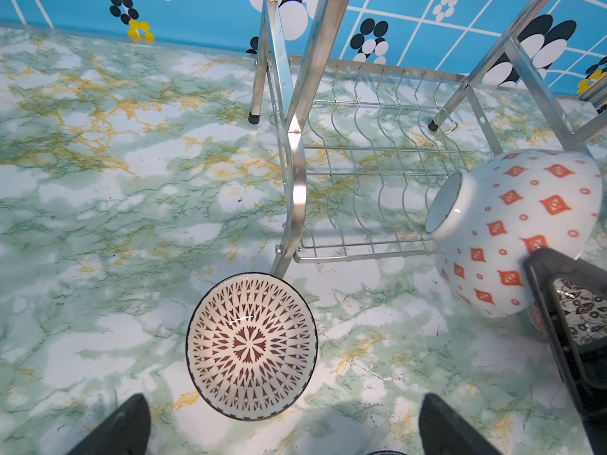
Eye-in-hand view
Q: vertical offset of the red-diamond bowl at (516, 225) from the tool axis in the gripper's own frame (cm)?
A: Move 2.0 cm up.
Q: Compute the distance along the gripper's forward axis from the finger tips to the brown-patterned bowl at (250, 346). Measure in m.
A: Approx. 0.157 m.
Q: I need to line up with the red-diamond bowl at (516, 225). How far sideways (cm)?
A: Probably 13.8 cm to the right.
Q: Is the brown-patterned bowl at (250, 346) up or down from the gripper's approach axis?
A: Move down.
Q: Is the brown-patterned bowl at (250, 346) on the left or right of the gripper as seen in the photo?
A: Left, judging by the image.
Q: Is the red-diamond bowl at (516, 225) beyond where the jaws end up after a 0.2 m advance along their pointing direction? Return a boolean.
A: False
